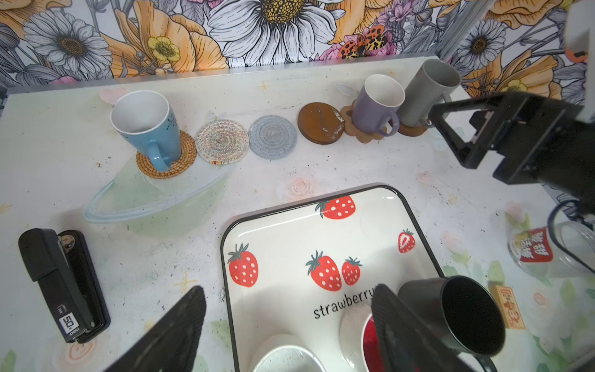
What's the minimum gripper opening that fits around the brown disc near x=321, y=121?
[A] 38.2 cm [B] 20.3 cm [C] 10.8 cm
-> [C] 10.8 cm
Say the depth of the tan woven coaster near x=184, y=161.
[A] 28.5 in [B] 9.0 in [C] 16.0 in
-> [C] 16.0 in
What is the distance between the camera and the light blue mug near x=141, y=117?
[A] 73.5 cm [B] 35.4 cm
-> [B] 35.4 cm
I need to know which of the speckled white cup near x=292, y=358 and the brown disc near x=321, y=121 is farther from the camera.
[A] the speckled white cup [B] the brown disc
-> [B] the brown disc
